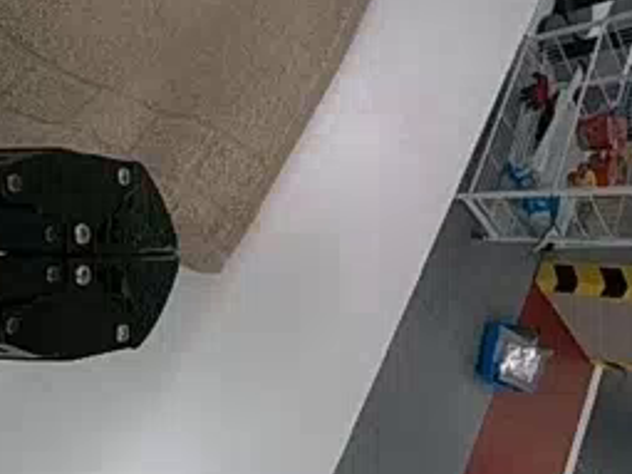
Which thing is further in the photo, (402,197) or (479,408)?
(479,408)

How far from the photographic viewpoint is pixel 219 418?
1.020ft

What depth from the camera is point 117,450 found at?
0.274m

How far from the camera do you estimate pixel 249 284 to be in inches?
12.74

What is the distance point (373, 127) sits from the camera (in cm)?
39.0

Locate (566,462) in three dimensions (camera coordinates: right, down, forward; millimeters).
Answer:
(1201, 1083, 2457)

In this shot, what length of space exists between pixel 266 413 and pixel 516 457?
2.157 meters

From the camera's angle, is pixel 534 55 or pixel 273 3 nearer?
pixel 273 3

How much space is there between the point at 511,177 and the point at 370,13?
144.2 cm

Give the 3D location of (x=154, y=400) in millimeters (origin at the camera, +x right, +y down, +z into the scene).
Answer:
(-84, 86, 287)

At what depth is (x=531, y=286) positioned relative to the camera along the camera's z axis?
2188 millimetres

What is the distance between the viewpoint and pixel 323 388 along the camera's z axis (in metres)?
0.362

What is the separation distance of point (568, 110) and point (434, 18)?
192.6cm

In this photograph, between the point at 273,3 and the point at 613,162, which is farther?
the point at 613,162

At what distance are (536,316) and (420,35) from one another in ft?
6.716

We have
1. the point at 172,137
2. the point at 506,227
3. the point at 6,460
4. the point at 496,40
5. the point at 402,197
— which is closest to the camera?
the point at 6,460

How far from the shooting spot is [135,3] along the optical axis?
0.908 feet

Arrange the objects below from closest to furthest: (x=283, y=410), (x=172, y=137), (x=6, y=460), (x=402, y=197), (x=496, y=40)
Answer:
(x=6, y=460) < (x=172, y=137) < (x=283, y=410) < (x=402, y=197) < (x=496, y=40)

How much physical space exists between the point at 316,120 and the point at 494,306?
5.892 feet

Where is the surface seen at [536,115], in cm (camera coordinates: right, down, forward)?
(84.2, -46.3, 199.9)

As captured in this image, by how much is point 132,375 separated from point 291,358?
3.99 inches

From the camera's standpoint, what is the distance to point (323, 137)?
0.360 m

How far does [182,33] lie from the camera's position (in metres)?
0.293
